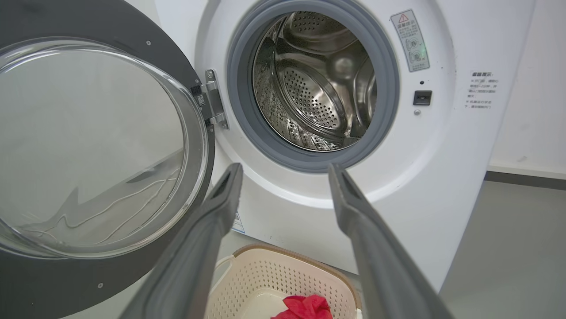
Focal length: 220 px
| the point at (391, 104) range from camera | 13.5 in. |
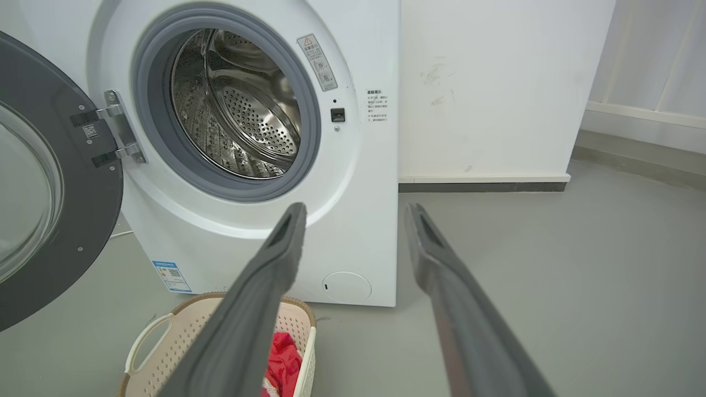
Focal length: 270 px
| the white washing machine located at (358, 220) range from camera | 20.7 in. |
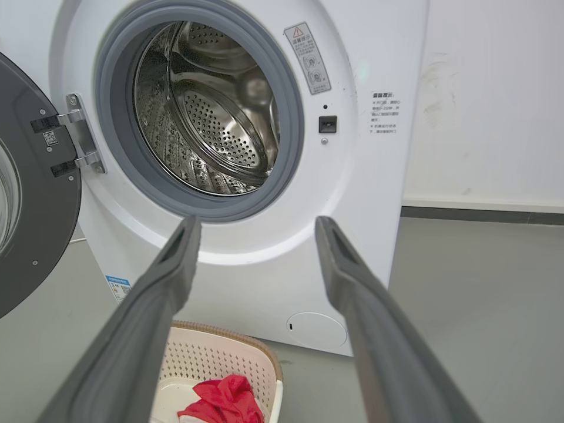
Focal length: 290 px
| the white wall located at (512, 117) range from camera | 33.4 in. |
